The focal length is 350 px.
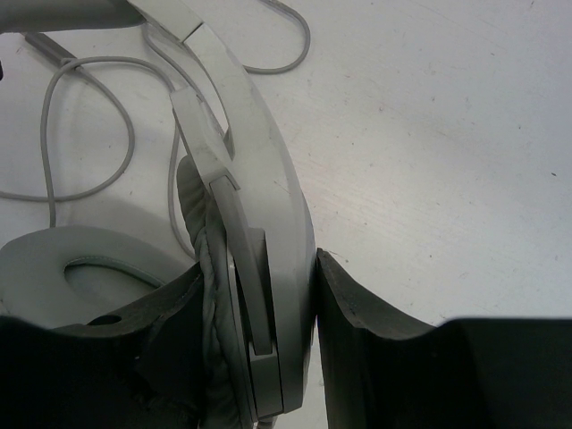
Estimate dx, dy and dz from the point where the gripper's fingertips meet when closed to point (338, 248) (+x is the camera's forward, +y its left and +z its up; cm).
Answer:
(14.4, -5.0, -0.7)

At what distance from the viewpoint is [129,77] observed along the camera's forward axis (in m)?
0.284

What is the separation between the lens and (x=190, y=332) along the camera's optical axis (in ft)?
0.273

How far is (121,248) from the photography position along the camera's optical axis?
21.3 centimetres

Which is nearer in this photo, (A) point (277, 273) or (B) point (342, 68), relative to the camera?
(A) point (277, 273)

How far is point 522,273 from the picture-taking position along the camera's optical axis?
11.99 inches

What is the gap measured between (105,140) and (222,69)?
21.6 centimetres

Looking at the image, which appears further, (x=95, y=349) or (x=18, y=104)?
(x=18, y=104)

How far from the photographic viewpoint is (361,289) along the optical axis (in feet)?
0.327

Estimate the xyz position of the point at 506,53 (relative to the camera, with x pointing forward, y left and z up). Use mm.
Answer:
(307, -195, 148)

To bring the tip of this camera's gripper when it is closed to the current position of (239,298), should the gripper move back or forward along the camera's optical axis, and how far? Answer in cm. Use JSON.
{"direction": "back", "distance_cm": 4.2}

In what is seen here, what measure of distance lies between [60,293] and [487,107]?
345 millimetres

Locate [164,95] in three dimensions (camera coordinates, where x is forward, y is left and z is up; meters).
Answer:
(0.286, 0.101, 0.102)

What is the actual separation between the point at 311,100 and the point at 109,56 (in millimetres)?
168

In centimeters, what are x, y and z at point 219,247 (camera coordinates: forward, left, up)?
(10.6, 2.0, -0.8)

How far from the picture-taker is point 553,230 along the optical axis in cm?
30.7

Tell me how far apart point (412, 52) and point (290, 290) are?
0.276 metres

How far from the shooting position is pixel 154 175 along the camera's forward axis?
0.933ft

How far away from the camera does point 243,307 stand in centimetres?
10.8

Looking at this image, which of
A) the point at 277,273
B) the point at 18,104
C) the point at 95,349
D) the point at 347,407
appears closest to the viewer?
the point at 95,349

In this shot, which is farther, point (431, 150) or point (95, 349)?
point (431, 150)

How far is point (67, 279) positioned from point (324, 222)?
18.6cm

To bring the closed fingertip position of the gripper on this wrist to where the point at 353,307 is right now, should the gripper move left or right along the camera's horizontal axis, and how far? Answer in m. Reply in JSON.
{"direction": "right", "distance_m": 0.023}

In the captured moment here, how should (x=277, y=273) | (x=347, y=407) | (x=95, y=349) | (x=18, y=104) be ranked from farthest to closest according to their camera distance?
1. (x=18, y=104)
2. (x=277, y=273)
3. (x=347, y=407)
4. (x=95, y=349)

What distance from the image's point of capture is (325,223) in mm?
293

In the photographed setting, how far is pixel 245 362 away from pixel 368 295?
0.150 ft

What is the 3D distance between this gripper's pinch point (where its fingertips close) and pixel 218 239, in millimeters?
46
